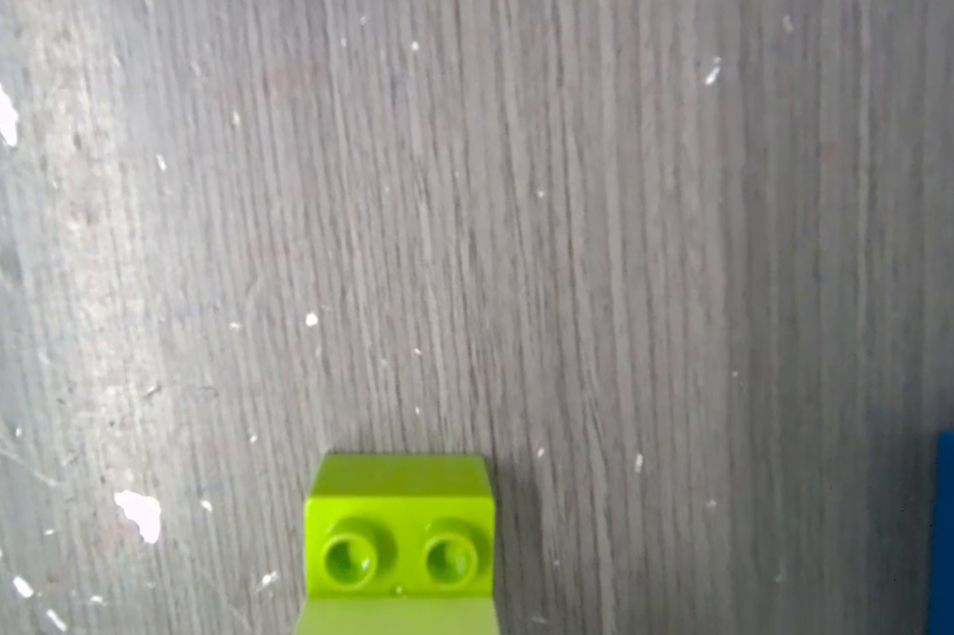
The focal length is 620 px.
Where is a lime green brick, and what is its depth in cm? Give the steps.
Pixel: (397, 517)
Edge pixels: (305, 526), (494, 526)
Span in the image = 494 - 305 = 189 px
Real span ≈ 3.0 cm
Depth = focal length · real span / span in the image = 620 · 3.0 / 189 = 9.8 cm
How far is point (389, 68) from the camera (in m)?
0.110
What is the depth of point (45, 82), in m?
0.109
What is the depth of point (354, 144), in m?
0.111
